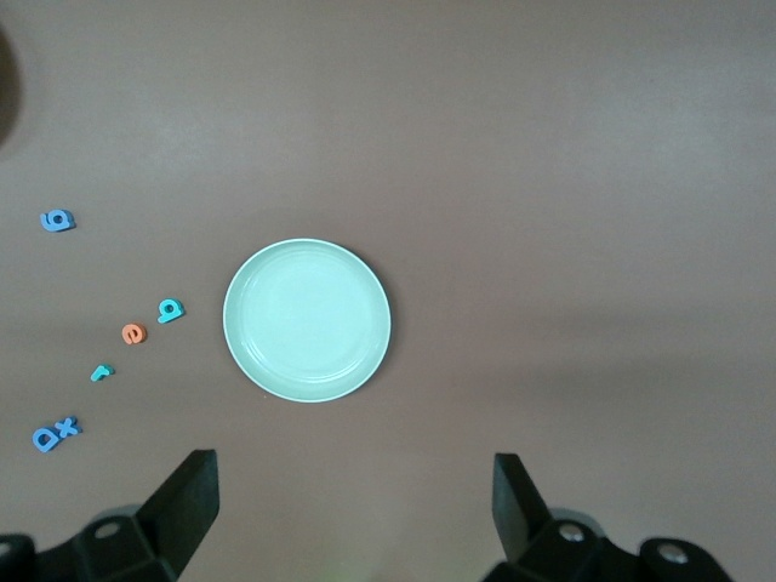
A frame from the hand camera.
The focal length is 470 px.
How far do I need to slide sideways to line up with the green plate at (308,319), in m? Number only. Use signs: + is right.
-0.09
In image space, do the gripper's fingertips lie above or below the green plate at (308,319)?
below
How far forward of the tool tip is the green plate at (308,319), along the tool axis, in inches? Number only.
16
